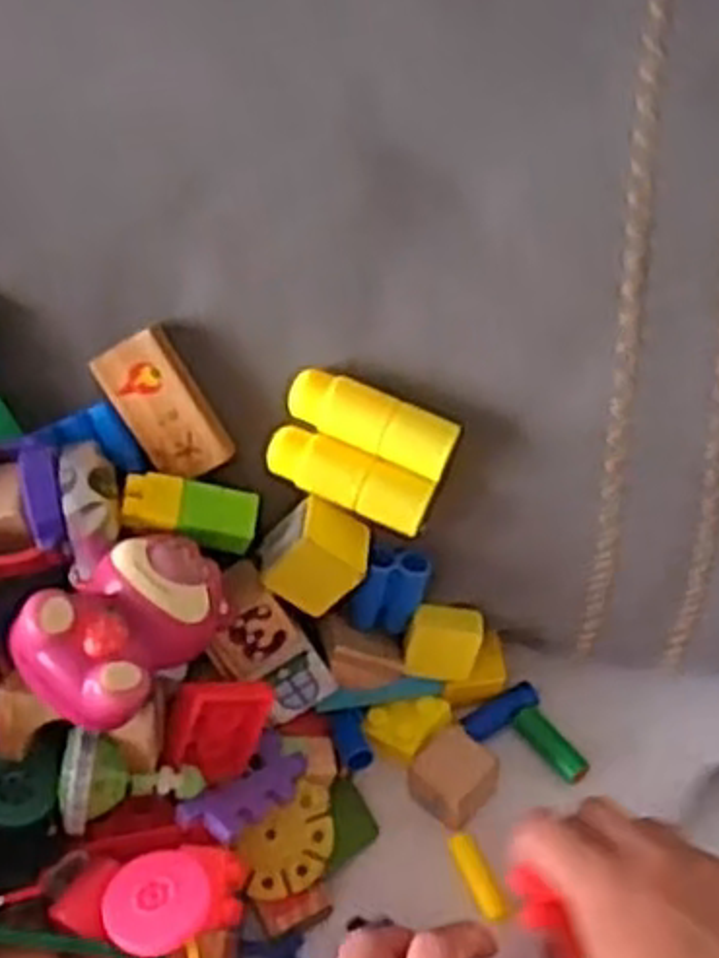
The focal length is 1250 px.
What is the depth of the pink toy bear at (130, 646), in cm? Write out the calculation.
Edges: (36, 701), (200, 548)
True size ≈ 8.3 cm
Size in the image = √((200 - 36)² + (701 - 548)²) = 224 px
Depth = focal length · true size / size in the image = 1250 · 8.3 / 224 = 46.3 cm
